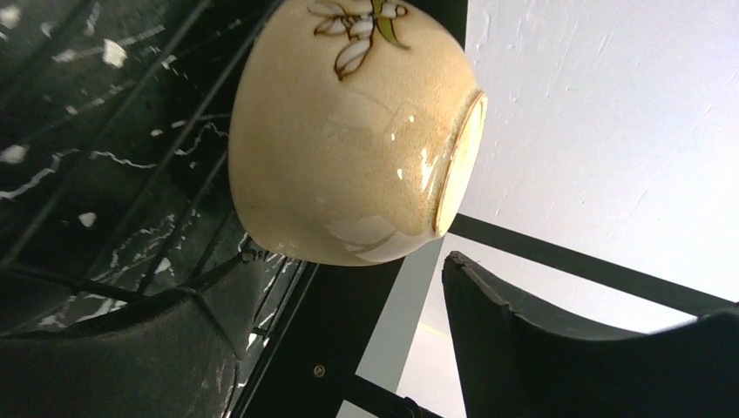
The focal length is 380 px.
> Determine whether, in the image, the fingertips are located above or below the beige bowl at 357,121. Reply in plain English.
The fingertips appear below the beige bowl at 357,121 in the image.
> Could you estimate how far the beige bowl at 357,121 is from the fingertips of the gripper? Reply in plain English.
The separation between the fingertips and the beige bowl at 357,121 measures 6 centimetres.
